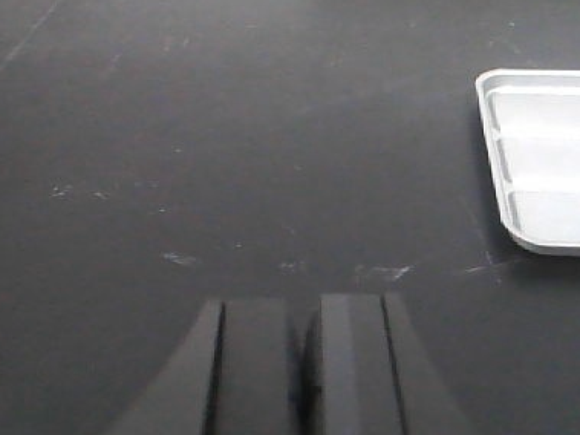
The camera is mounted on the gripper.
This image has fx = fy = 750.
Estimate how far from the lens the point at (170, 23) is. (in cm) Answer in JSON.

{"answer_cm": 50.3}

How much distance separates the camera from the point at (548, 213)? (in cm) Answer in JSON.

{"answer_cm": 33.5}

what is distance of the point at (170, 2) to the camera
(in cm) Answer in JSON.

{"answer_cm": 53.0}

Let me know the depth of the point at (250, 394). (in cm) Answer in JSON.

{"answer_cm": 9.3}

If I drew a straight line from the point at (110, 225) to the point at (548, 213), how long would it be? (in cm) Answer in JSON.

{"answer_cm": 19.7}

Distance between the point at (250, 394) and the point at (170, 23) please
(in cm) Answer in JSON.

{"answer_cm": 44.4}

which of the point at (110, 225) and the point at (92, 75) does the camera see from farther away
Answer in JSON.

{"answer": "point at (92, 75)"}

